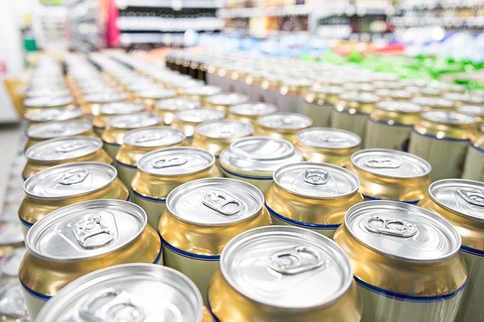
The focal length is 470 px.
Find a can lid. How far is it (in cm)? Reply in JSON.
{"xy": [286, 267], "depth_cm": 19.5}
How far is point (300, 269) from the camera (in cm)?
19.3
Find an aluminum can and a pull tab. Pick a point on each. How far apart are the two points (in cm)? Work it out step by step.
Aluminum can: at (207, 225), depth ≈ 22.6 cm
Pull tab: at (295, 261), depth ≈ 20.2 cm
Gap in the image plane ≈ 4.1 cm
Depth gap = 22.6 − 20.2 = 2.4 cm
Straight-line distance = √(gap in the image plane² + depth gap²) = √(4.1² + 2.4²) = 4.8 cm
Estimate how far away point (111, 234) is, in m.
0.224
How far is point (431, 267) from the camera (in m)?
0.205
